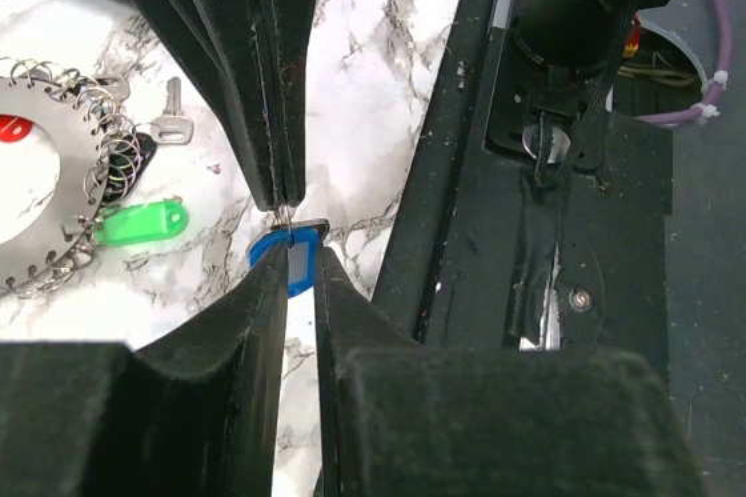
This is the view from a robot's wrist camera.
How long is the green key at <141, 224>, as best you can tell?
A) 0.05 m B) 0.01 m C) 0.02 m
A
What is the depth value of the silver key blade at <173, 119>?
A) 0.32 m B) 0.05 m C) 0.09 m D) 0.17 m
A
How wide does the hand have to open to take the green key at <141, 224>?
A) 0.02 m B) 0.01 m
A
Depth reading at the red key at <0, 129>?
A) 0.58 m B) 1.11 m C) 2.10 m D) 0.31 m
D
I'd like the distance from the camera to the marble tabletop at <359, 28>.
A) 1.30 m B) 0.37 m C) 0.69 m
B
